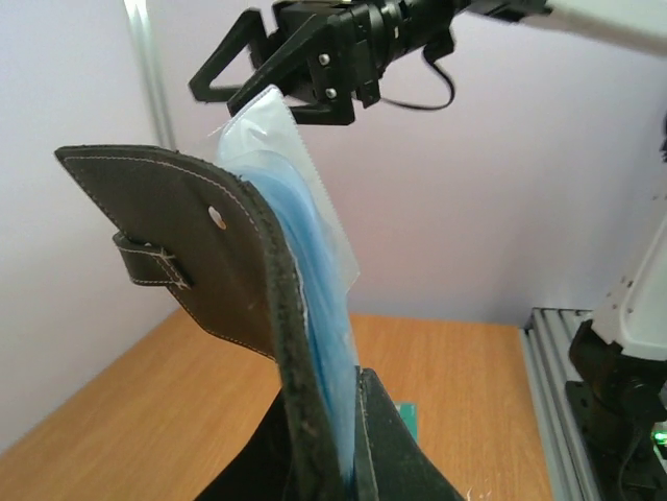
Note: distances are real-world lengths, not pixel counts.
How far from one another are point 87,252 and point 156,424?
309mm

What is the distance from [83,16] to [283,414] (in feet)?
2.69

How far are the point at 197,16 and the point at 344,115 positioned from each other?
63.1 centimetres

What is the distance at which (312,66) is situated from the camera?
0.25m

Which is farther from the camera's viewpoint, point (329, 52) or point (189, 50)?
point (189, 50)

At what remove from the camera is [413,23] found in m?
0.30

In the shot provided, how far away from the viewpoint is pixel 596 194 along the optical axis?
670mm

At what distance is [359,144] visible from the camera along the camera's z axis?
2.428ft

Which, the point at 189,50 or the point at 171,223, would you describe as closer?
the point at 171,223

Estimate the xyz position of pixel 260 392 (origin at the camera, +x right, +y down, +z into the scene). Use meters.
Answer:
(-0.108, 0.224, 0.628)

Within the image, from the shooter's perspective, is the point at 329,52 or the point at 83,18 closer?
the point at 329,52

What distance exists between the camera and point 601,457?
459 millimetres

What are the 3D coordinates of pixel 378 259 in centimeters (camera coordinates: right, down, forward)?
(9.6, 2.3, 81.0)

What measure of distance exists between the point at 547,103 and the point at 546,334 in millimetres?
380

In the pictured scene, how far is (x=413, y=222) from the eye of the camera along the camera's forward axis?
2.512ft

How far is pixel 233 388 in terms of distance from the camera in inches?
25.34

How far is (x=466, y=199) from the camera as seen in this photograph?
2.381 ft

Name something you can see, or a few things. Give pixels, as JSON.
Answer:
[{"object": "blue sleeves", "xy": [305, 261]}]
